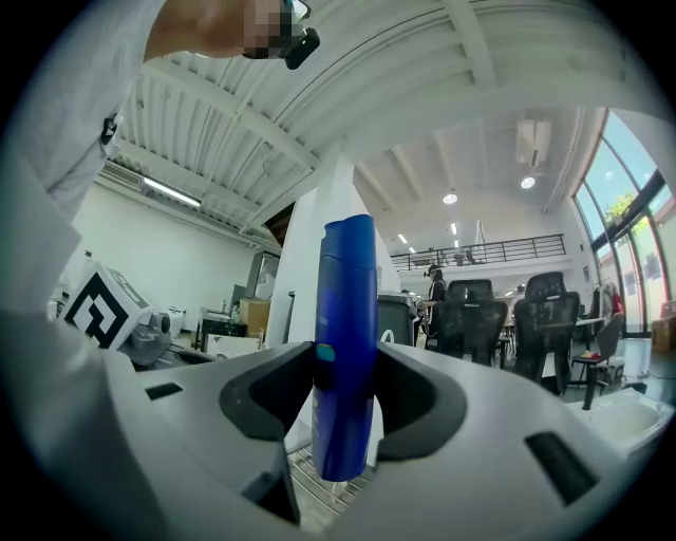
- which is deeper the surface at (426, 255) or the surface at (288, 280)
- Looks like the surface at (426, 255).
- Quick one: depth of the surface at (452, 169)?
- Close to 12.8 feet.
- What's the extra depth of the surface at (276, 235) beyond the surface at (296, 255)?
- Just about 4.7 feet.
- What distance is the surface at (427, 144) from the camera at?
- It's 11.0 feet away.
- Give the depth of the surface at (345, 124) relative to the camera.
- That's 4.3 feet.
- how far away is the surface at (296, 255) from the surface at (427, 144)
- About 14.6 feet.
